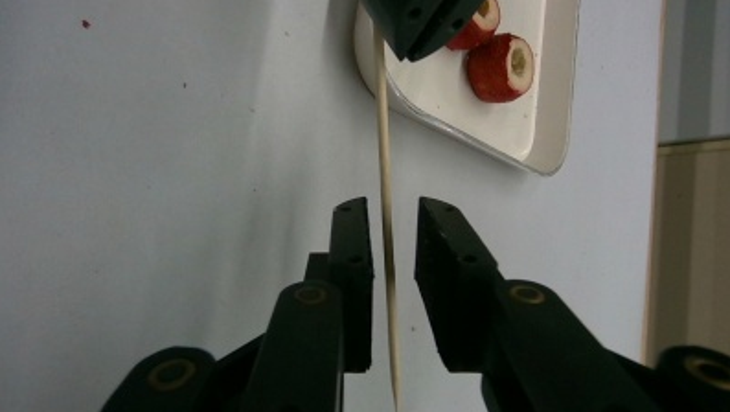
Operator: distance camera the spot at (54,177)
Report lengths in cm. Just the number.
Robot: 9.1
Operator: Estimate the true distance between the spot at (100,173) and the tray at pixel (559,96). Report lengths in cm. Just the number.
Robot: 22.7
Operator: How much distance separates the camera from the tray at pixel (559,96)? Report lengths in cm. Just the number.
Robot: 22.9
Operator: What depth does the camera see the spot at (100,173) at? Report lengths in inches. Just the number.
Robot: 3.8
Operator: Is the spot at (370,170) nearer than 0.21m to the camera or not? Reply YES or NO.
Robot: YES
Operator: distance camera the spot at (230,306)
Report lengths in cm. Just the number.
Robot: 11.8
